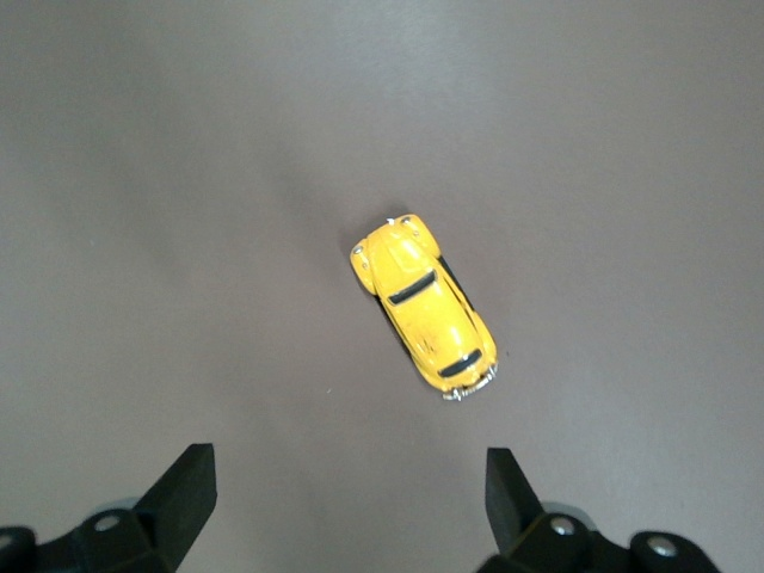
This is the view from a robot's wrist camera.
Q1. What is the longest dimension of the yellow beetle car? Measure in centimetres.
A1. approximately 10.9cm

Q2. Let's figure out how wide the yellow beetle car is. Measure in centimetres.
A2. approximately 4.2cm

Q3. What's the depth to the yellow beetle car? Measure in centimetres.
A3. approximately 24.2cm

